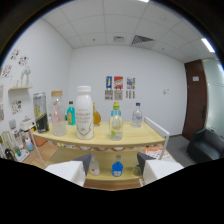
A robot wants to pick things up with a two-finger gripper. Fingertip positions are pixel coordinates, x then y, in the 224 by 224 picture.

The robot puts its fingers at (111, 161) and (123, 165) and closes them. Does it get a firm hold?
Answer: Yes

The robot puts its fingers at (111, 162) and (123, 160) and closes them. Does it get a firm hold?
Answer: Yes

